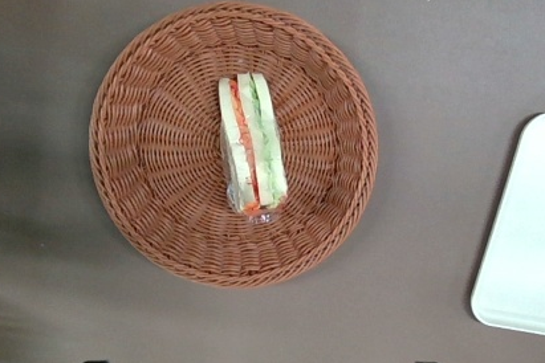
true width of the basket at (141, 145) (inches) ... 11.7
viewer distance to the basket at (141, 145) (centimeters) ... 57.1
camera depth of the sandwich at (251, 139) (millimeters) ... 498
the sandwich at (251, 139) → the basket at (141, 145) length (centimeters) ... 14.9
